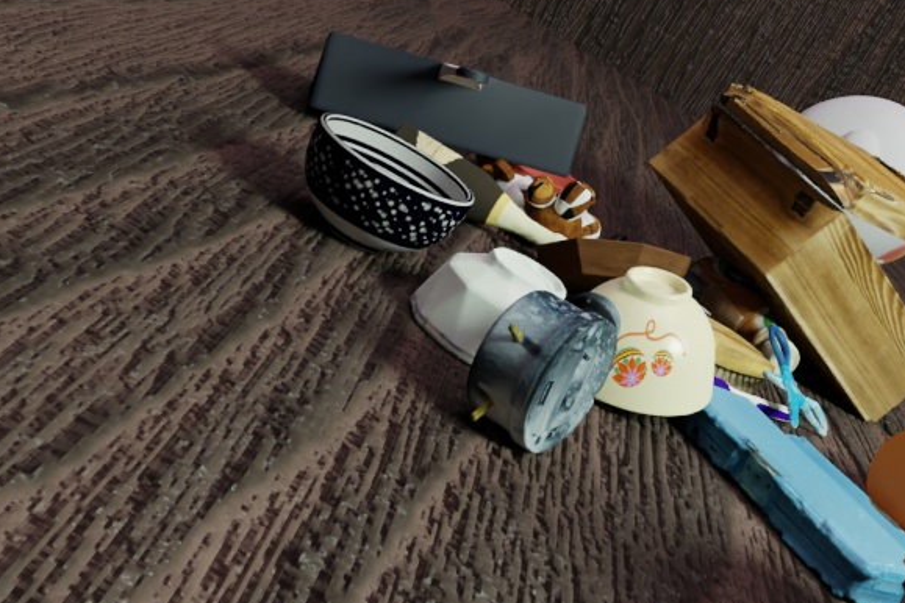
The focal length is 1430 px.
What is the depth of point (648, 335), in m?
0.972
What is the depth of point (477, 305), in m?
0.923
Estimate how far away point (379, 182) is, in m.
0.974
